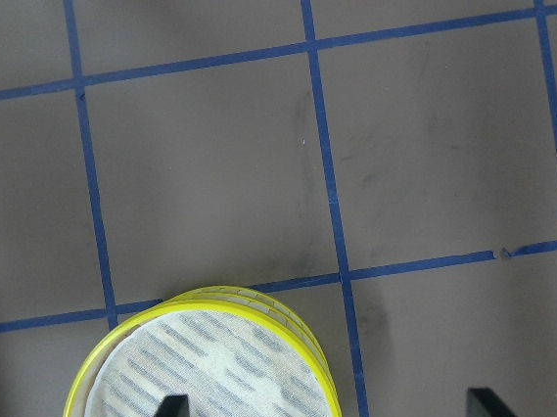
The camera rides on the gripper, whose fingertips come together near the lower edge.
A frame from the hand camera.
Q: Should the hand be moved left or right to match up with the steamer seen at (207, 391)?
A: left
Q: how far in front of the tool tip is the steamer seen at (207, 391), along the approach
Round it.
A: approx. 0.22m
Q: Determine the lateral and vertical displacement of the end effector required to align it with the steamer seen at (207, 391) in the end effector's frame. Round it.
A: left 0.08m / down 0.09m
